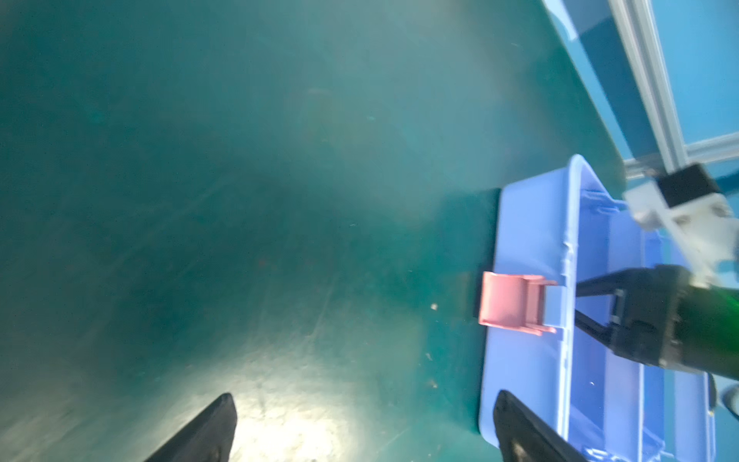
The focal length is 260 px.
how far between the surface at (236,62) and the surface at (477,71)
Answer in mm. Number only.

240

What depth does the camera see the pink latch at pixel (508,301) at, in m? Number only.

0.230

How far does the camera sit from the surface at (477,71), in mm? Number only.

267

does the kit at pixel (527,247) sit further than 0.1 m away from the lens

Yes.

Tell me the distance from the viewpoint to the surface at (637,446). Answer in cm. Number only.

22.0

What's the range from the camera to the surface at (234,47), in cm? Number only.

13.6

